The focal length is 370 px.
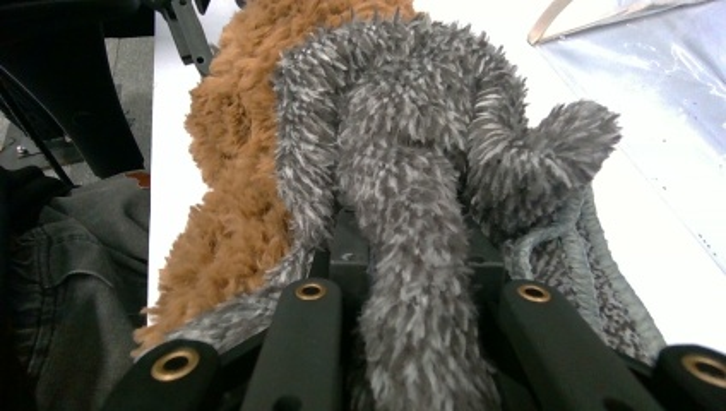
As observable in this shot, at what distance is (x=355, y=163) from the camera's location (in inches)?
3.38

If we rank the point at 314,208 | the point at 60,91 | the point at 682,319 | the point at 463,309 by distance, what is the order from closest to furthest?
the point at 463,309
the point at 314,208
the point at 682,319
the point at 60,91

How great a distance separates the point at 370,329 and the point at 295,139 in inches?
2.00

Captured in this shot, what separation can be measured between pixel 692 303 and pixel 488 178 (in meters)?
0.18

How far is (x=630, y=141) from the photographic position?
246 mm

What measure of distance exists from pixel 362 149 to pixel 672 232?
21.6 cm

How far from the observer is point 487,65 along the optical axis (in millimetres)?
94

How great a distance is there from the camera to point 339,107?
0.317ft

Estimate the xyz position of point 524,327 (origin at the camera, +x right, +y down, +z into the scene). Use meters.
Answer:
(0.027, 0.020, 0.061)

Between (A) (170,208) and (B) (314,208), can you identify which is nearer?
(B) (314,208)

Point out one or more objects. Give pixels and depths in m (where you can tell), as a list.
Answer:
- brown toy (232, 172)
- grey garment (411, 154): 0.083 m

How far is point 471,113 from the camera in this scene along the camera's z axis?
89mm

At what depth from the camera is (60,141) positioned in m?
1.24

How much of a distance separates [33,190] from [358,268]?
360 mm

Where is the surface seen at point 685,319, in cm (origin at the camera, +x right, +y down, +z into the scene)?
(16.1, 5.7, 18.4)

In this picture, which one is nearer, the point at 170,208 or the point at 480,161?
the point at 480,161

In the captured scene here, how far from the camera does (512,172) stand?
82 mm

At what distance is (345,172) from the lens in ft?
0.29
